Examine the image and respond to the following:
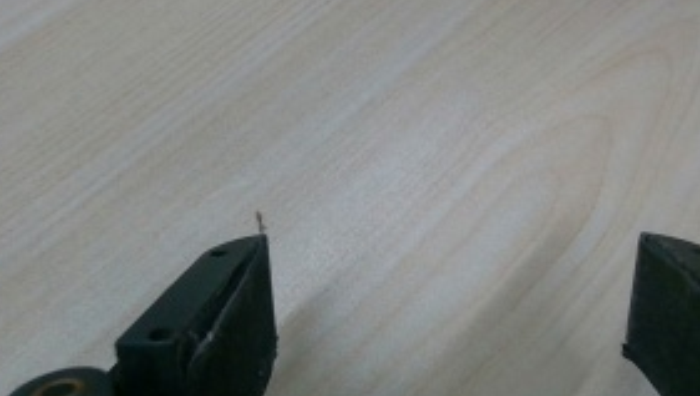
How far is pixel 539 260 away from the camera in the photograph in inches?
4.72

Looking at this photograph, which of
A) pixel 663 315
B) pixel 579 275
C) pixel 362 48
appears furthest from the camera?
pixel 362 48

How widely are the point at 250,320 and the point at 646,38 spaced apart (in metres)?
0.133

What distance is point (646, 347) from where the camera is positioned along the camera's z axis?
83 mm

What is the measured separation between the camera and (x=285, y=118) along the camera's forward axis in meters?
0.140

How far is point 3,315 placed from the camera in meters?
0.122

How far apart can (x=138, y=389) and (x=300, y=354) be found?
0.172ft

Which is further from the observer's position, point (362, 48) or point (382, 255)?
point (362, 48)

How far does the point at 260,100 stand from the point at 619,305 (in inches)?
3.94

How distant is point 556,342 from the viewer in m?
0.112

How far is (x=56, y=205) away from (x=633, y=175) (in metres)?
0.138

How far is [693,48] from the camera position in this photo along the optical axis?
0.143m

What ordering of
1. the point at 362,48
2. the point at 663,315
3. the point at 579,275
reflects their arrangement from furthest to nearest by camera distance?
the point at 362,48, the point at 579,275, the point at 663,315

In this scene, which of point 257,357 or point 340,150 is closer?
point 257,357

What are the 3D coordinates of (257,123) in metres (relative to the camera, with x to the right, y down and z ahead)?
(-0.022, -0.018, 0.140)

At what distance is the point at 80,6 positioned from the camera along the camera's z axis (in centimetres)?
15.9

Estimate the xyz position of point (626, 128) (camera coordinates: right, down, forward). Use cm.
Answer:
(7.1, -1.8, 13.4)

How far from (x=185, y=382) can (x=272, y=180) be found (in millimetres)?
73

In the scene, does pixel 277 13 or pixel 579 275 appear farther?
pixel 277 13

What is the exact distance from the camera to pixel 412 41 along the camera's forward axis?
149 millimetres

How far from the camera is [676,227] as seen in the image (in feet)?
0.397

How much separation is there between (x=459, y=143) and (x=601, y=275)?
0.047 m

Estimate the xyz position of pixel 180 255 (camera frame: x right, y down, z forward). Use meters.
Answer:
(-0.038, 0.013, 0.126)
